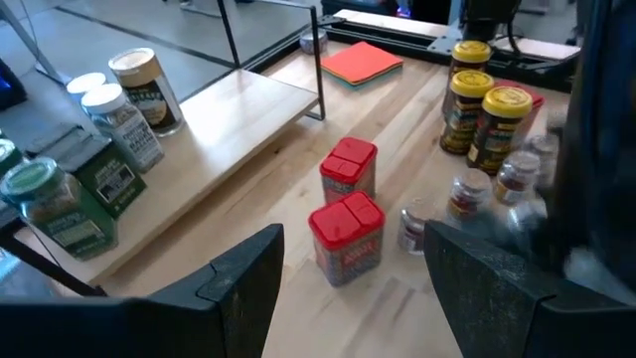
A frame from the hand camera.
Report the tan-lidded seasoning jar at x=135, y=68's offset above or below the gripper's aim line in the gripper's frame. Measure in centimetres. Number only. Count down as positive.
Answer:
-5.3
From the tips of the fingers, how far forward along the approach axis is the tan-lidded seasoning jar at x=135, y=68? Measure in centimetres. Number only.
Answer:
33.4
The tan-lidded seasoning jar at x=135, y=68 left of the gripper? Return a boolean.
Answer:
True
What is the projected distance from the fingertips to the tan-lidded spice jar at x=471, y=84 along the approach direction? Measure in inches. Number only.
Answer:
12.1
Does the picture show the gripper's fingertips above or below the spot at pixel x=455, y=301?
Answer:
Above
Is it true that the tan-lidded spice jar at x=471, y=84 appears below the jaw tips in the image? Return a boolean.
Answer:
False
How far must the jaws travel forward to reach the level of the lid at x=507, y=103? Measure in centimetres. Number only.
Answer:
26.5
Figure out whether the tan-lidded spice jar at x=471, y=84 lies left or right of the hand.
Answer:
right
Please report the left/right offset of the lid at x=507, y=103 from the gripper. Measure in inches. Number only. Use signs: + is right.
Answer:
+7.7
